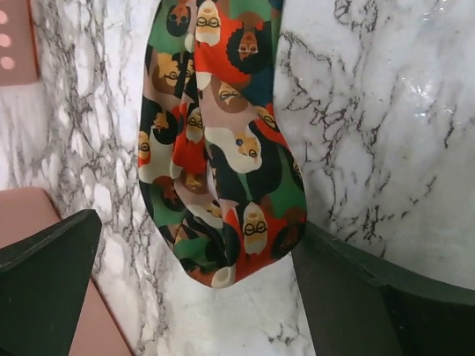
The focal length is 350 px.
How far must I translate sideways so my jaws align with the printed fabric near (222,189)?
Right: 0.5 in

